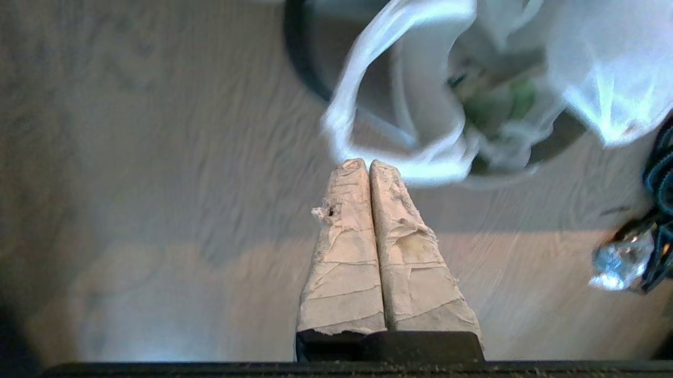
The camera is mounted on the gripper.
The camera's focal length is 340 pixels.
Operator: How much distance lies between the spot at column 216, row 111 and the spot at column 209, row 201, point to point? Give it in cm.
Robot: 14.0 cm
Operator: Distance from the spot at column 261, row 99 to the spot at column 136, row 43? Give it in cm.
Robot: 16.4 cm
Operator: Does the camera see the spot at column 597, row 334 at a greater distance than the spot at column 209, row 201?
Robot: Yes
